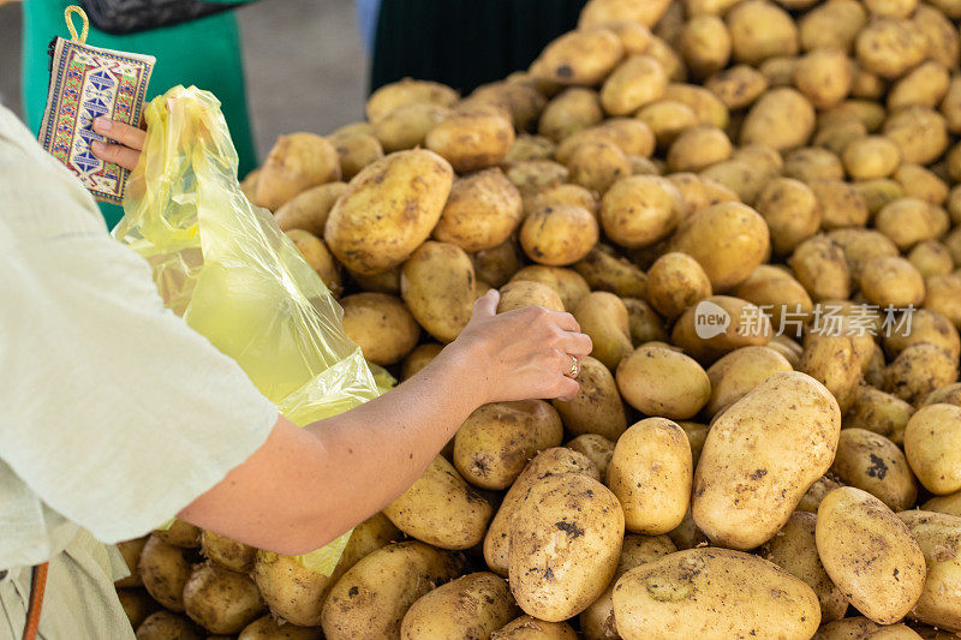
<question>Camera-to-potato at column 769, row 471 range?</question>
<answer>Roughly 79.1cm.</answer>
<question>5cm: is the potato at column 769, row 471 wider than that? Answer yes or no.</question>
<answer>Yes.</answer>
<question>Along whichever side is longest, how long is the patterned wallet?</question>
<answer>Roughly 10.6cm.</answer>
